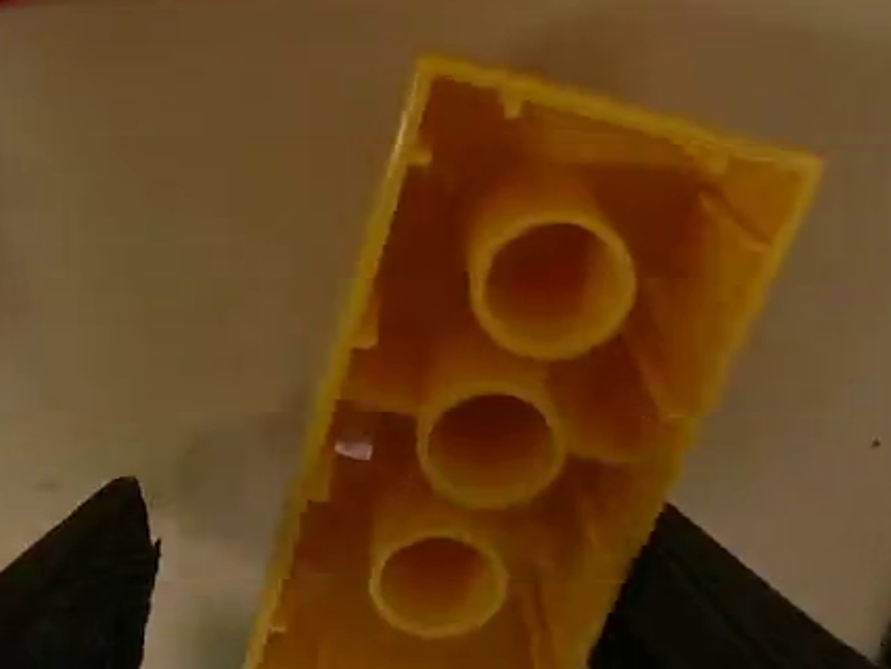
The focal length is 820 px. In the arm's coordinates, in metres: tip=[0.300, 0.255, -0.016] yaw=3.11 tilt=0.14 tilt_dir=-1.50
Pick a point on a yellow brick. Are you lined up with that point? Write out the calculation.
Yellow brick: pixel (494, 452)
Going straight down, the gripper lands at: (367, 515)
Error right in the picture ≈ 0.012 m
Error up in the picture ≈ 0.016 m
Picture right, in the arm's axes = (cos(yaw), sin(yaw)) = (cos(3.11), sin(3.11)) = (-1.000, 0.032)
Picture up, in the arm's axes = (-sin(yaw), cos(yaw)) = (-0.032, -1.000)
Move = error right × picture right + error up × picture up = 0.012 × (-1.000, 0.032) + 0.016 × (-0.032, -1.000) = (-0.013, -0.016) m
New position = tip + move = (0.300, 0.255) + (-0.013, -0.016) = (0.287, 0.239) m
Distance to move = √((-0.013)² + (-0.016)²) = 0.021 m
Lined up (within 0.02 m)? 0.021 ≥ 0.02, so no
